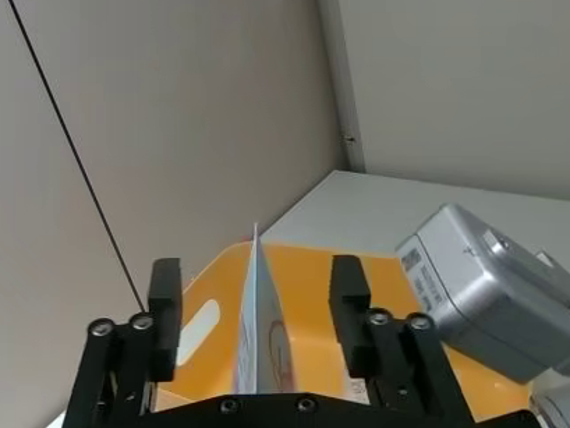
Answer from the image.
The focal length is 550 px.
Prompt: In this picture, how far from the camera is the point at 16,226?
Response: around 0.490 metres

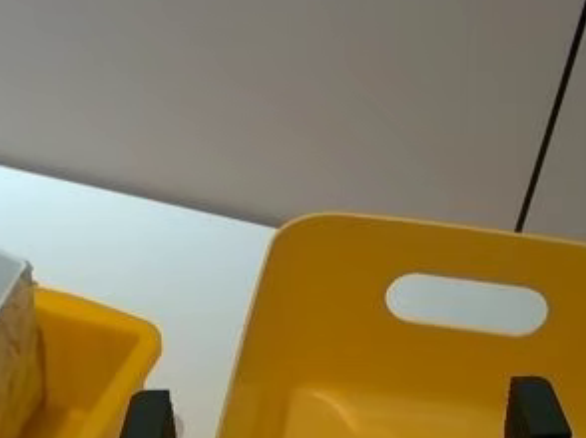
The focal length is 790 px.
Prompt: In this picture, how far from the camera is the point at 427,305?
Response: around 0.490 metres

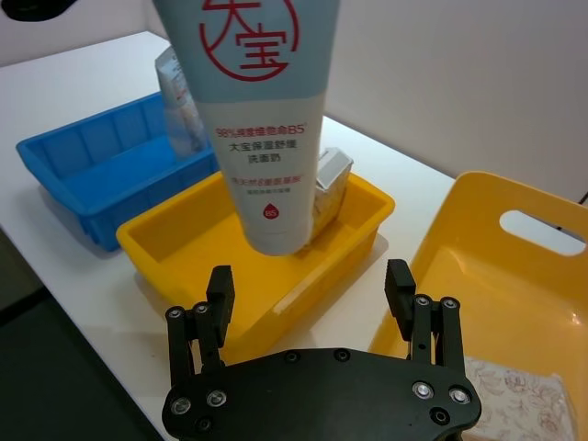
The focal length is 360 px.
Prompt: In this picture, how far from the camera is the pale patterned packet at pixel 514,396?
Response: around 0.297 metres

